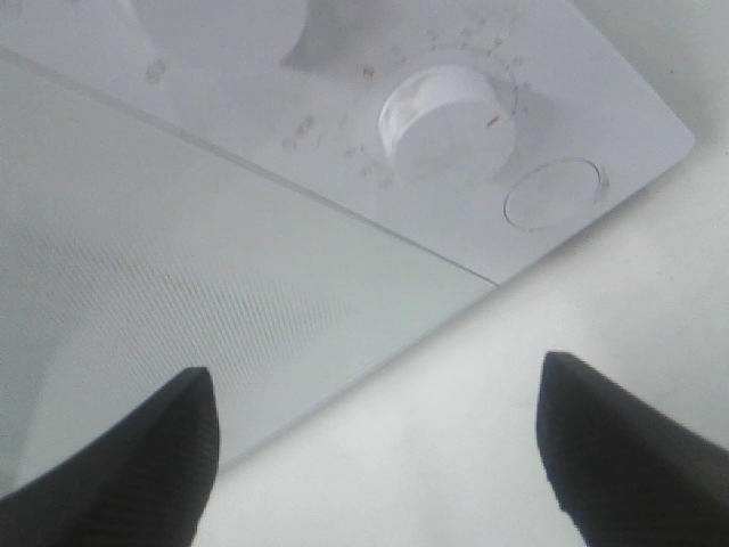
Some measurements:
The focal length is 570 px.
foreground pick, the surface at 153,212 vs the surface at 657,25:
the surface at 153,212
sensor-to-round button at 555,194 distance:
7.8 inches
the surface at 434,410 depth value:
10.4 inches
